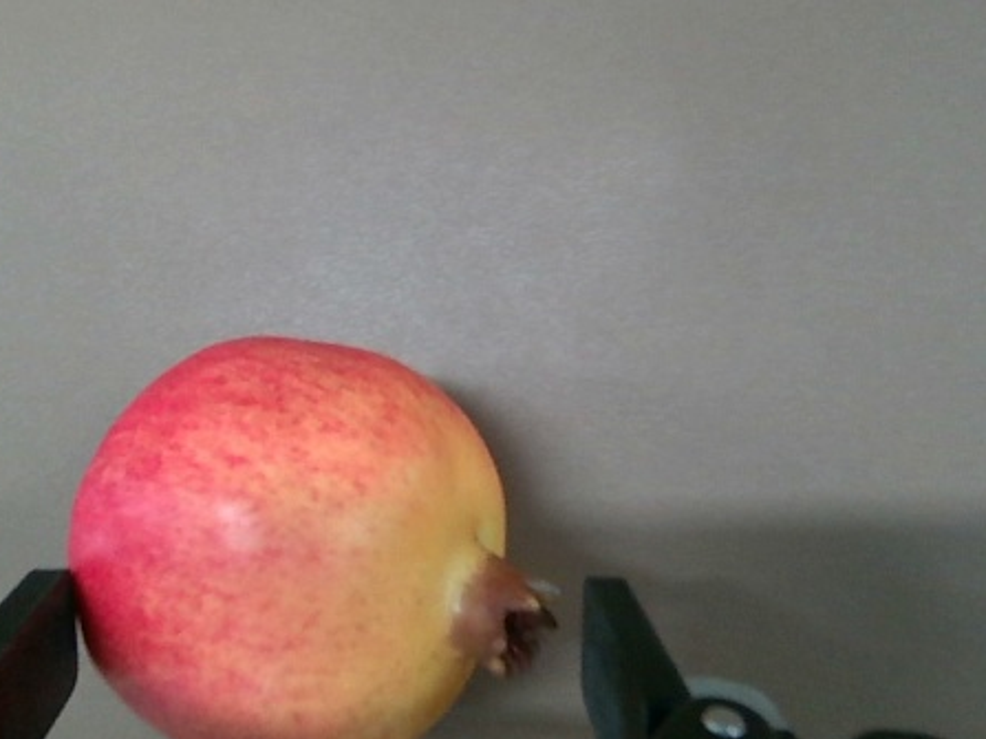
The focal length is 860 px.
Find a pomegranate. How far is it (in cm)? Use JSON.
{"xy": [298, 587], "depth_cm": 12.8}
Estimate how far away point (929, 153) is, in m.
0.177
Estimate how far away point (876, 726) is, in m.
0.165
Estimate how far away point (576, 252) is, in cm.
19.2
